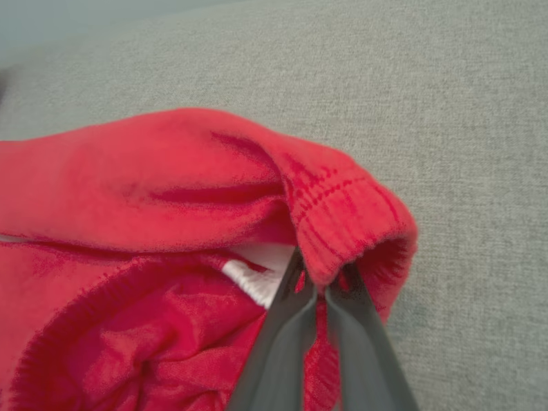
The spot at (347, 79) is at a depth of 18.8 cm.
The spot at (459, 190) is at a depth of 12.6 cm.
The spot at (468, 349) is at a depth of 9.3 cm.
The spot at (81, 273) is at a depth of 13.9 cm.
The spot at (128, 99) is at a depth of 24.8 cm.
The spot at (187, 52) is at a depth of 26.7 cm.
